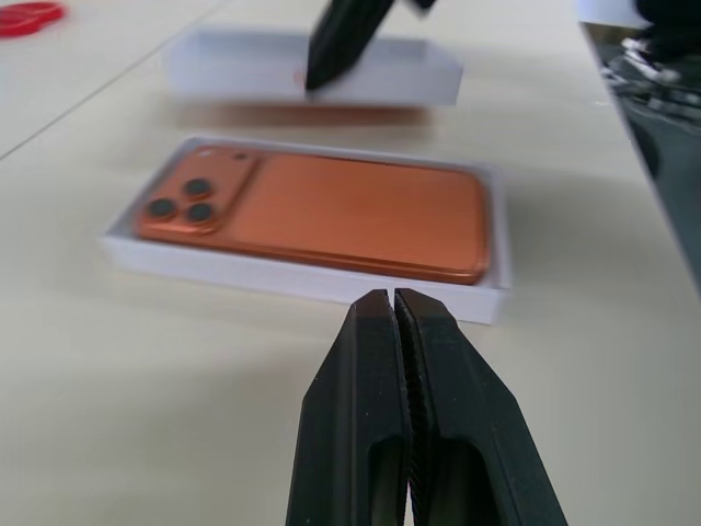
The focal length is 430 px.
> For this image, determine the depth of the point at (x=372, y=389). Give it in millimetres. A rough figure will do. Number only.
63
> How far off is the point at (x=226, y=196) from whoever took this picture? Give it in millimetres. A rough figure will do. Number only.
207
> Of the point at (x=190, y=292) and the point at (x=324, y=412), which lies nearer to the camera?
point at (x=324, y=412)
> What is the distance between the camera and the point at (x=471, y=388)? Give it in millimetres. A rough figure will do. Number only.
64
> Along the viewing direction, how far away is the point at (x=283, y=244)? Give it in millimetres. A rough figure will do. Number only.
186
> Could you estimate how far the point at (x=445, y=240) is from the camera? Give it in millimetres. A rough figure will do. Number only.
189
